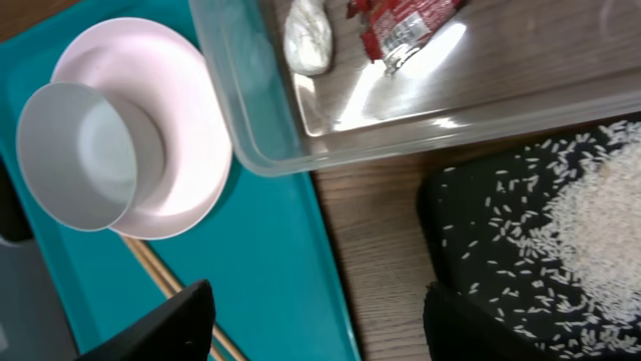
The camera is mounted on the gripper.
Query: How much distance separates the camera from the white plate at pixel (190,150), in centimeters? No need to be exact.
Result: 29
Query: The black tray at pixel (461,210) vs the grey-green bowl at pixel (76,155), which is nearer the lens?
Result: black tray
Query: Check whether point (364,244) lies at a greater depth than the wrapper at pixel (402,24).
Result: yes
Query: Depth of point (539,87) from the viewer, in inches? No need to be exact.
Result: 9
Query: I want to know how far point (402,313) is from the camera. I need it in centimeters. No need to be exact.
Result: 27
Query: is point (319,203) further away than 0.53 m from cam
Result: no
